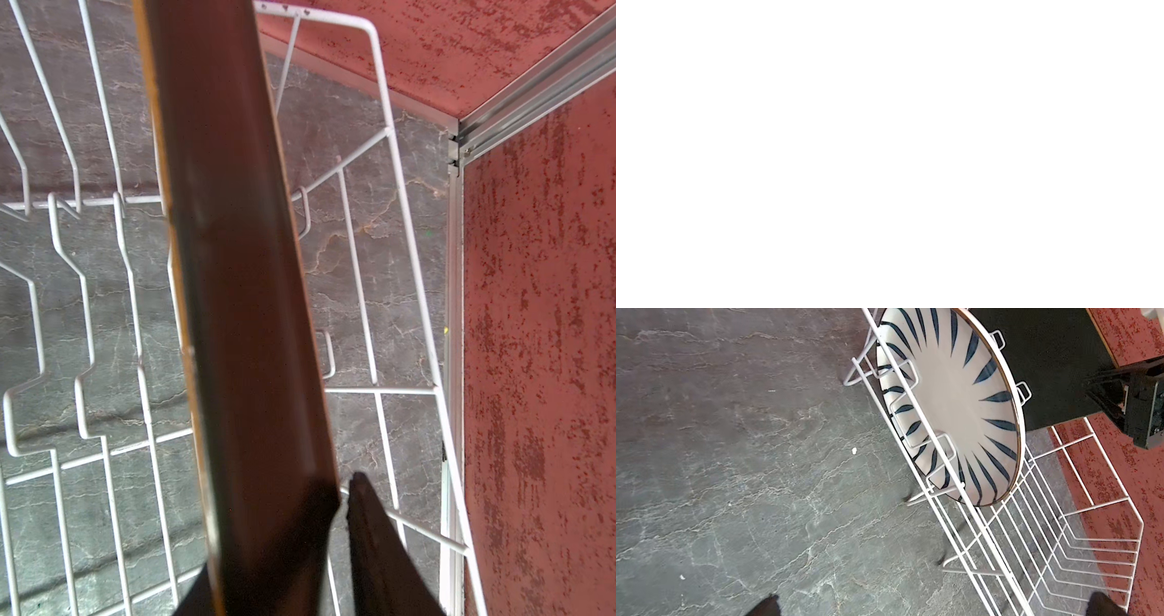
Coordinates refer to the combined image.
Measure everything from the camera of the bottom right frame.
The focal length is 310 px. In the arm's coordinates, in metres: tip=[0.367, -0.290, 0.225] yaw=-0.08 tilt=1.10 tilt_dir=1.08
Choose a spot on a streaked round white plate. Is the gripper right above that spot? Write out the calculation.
Streaked round white plate: pixel (949, 392)
Going straight down, the gripper lands at: (759, 614)
Offset right in the image ≈ 0.092 m
Offset up in the image ≈ 0.168 m
Image right, in the arm's axes = (cos(yaw), sin(yaw)) = (cos(-0.08), sin(-0.08)) = (0.997, -0.080)
Image up, in the arm's axes = (-sin(yaw), cos(yaw)) = (0.080, 0.997)
Move = offset right × image right + offset up × image up = 0.092 × (0.997, -0.080) + 0.168 × (0.080, 0.997) = (0.105, 0.160) m
Goal = tip + move = (0.367, -0.290) + (0.105, 0.160) = (0.472, -0.130) m
Distance to move = √(0.105² + 0.160²) = 0.191 m
Lined up (within 0.02 m)? 0.191 ≥ 0.02, so no
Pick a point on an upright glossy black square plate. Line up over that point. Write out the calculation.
Upright glossy black square plate: pixel (1034, 329)
Going straight down, the gripper lands at: (759, 614)
Offset right in the image ≈ 0.210 m
Offset up in the image ≈ 0.292 m
Image right, in the arm's axes = (cos(yaw), sin(yaw)) = (cos(-0.08), sin(-0.08)) = (0.997, -0.080)
Image up, in the arm's axes = (-sin(yaw), cos(yaw)) = (0.080, 0.997)
Move = offset right × image right + offset up × image up = 0.210 × (0.997, -0.080) + 0.292 × (0.080, 0.997) = (0.233, 0.274) m
Goal = tip + move = (0.367, -0.290) + (0.233, 0.274) = (0.600, -0.016) m
Distance to move = √(0.233² + 0.274²) = 0.360 m
Lined up before moving (within 0.02 m)? 0.360 ≥ 0.02, so no
